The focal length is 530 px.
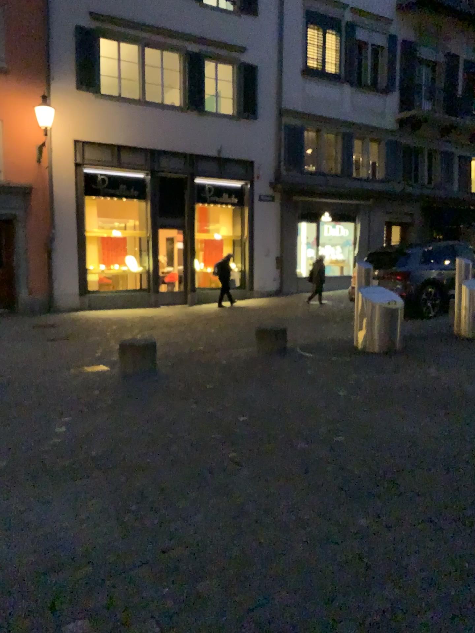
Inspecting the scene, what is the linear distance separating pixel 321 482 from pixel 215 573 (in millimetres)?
1126

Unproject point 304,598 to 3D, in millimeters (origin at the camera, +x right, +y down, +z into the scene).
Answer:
(266, 1134, 2080)

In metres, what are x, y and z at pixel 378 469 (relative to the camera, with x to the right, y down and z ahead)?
(0.90, 1.02, 3.37)

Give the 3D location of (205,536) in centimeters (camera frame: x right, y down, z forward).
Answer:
(-15, 111, 258)

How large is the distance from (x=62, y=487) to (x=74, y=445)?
82cm

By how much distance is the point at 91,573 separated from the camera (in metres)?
2.29

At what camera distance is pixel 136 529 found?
8.78 ft

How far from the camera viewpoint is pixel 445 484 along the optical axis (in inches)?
123

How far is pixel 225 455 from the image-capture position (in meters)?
3.76

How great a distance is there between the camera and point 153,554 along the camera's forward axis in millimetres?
2438

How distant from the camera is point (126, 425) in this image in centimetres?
454

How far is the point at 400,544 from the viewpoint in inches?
97.2

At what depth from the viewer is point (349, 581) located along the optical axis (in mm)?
2189

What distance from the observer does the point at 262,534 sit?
8.50ft

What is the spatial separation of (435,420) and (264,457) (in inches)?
61.4
